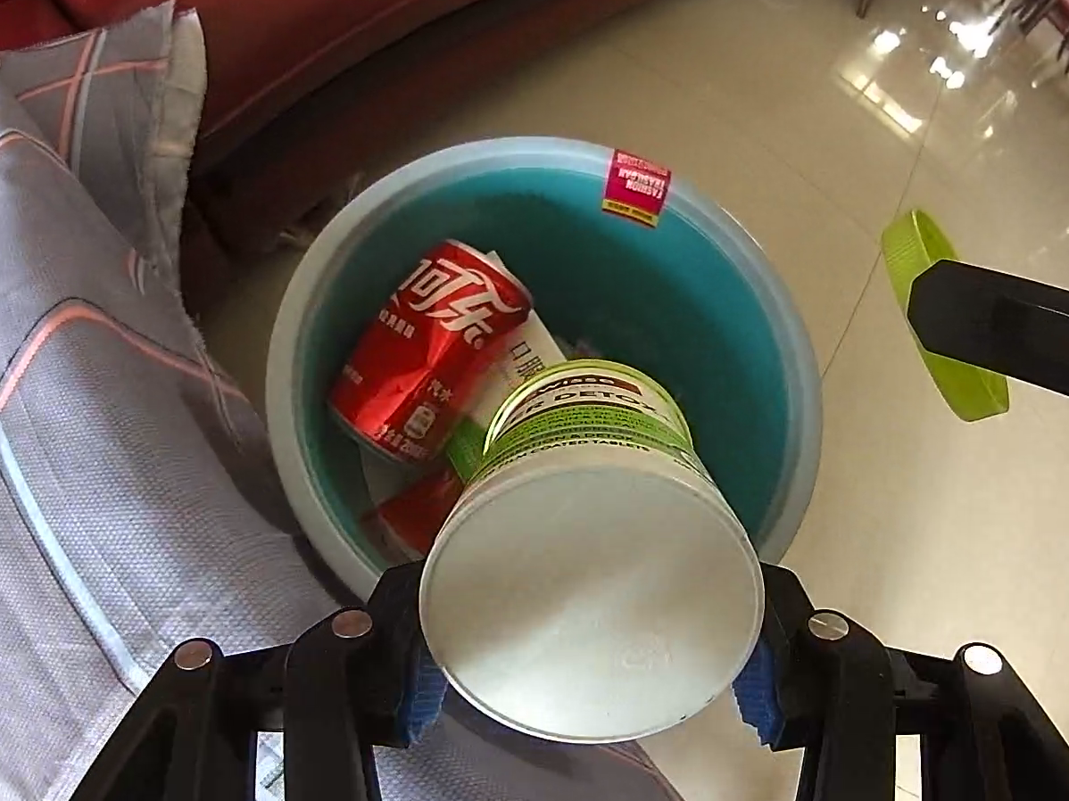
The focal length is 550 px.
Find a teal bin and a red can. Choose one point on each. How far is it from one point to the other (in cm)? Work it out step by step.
Teal bin: at (688, 303), depth ≈ 29.7 cm
Red can: at (405, 383), depth ≈ 21.5 cm
Gap across the image ≈ 13.8 cm
Depth gap = 29.7 − 21.5 = 8.2 cm
Total distance = √(gap across the image² + depth gap²) = √(13.8² + 8.2²) = 16.1 cm
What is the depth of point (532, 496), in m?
0.076
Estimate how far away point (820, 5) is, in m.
1.239
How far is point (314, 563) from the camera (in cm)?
16.4
